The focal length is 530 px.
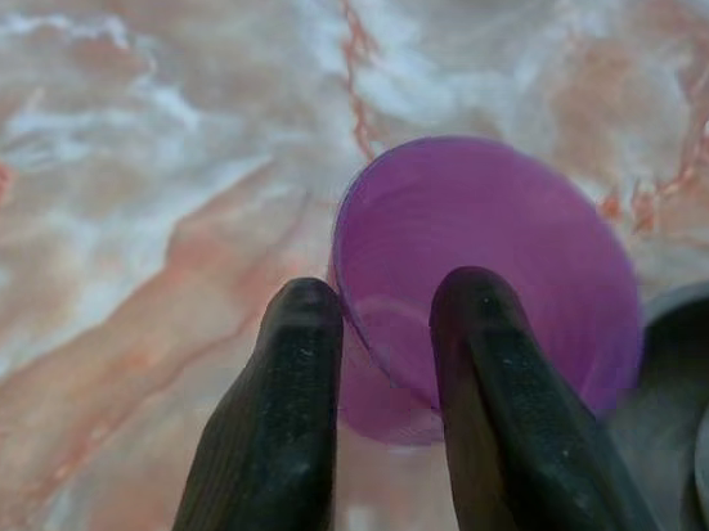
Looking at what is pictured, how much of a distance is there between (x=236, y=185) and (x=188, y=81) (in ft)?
0.220

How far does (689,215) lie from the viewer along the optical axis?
0.263m

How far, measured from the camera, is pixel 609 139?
0.926ft

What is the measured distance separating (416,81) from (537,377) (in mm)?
240

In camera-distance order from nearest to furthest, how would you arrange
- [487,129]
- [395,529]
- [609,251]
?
[609,251] < [395,529] < [487,129]

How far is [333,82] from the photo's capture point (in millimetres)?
267

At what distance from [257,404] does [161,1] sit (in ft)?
0.920

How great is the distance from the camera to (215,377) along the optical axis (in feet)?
0.589

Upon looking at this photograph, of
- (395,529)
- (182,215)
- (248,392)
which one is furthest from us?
(182,215)

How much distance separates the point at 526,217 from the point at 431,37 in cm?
20.2

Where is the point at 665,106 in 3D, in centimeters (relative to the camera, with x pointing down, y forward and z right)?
(-9.4, 30.8, 18.4)

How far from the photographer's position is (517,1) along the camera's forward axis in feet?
1.112

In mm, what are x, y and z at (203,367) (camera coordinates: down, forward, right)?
(35, 180, -52)

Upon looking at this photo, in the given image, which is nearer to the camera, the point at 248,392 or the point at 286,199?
the point at 248,392

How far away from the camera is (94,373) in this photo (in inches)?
6.80

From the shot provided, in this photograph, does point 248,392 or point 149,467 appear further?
point 149,467

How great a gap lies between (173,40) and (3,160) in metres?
0.102

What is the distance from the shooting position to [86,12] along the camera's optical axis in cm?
26.2

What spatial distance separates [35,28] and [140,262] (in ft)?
0.477

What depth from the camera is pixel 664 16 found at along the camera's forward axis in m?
0.364

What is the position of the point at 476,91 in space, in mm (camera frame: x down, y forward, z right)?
(-94, 284, 66)

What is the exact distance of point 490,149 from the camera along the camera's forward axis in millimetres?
136

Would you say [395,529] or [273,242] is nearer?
[395,529]
